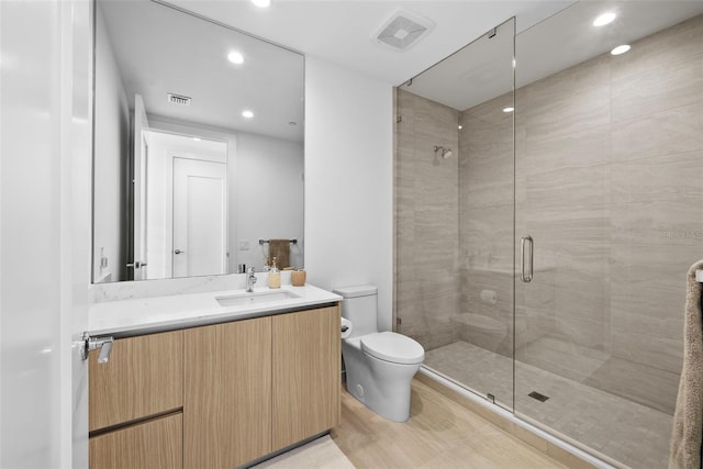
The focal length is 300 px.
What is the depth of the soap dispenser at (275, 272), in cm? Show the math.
Opposite edges: (274, 257), (274, 288)
Real size ≈ 21.2 cm
Size in the image = 288 - 257 = 31 px
Distance from the camera = focal length * real size / size in the image = 300 * 21.2 / 31 = 205.2 cm
